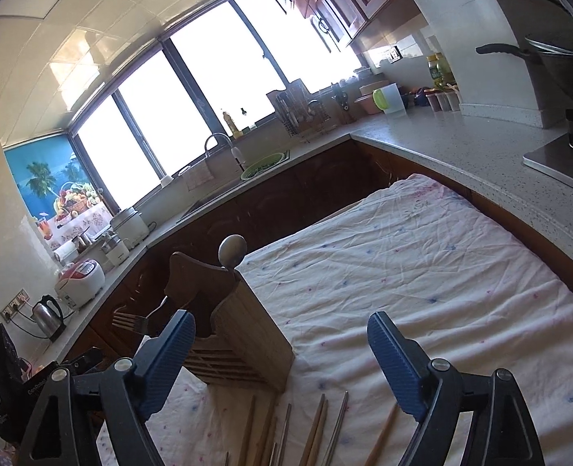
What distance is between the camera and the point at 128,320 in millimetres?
264

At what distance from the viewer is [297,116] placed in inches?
58.51

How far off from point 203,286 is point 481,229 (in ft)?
1.31

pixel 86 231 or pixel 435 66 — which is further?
pixel 86 231

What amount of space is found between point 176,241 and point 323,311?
1.35m

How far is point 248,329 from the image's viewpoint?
0.24m

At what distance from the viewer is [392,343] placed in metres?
0.09

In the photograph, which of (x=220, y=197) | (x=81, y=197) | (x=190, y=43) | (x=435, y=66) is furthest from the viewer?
(x=81, y=197)

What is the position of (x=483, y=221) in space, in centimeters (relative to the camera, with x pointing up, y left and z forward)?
(2.2, -31.2, 31.0)

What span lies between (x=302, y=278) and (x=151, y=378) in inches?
15.23

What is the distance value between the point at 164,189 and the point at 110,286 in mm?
1044

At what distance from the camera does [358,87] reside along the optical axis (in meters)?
1.52

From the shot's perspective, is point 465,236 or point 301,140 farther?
point 301,140

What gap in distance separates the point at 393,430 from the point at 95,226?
8.146ft

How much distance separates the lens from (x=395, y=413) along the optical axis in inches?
6.79

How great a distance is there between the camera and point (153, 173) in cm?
203.0

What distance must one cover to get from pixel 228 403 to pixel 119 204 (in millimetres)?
2531

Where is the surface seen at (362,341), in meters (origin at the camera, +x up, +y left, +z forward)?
(-0.127, -0.090, 0.269)

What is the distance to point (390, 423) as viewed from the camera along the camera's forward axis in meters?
0.17

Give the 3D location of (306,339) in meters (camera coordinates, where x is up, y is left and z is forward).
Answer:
(-0.142, -0.027, 0.317)

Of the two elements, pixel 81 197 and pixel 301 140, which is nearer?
pixel 301 140

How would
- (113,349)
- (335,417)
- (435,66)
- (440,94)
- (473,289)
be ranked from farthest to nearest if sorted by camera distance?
(113,349), (435,66), (440,94), (473,289), (335,417)

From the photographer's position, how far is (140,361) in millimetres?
70
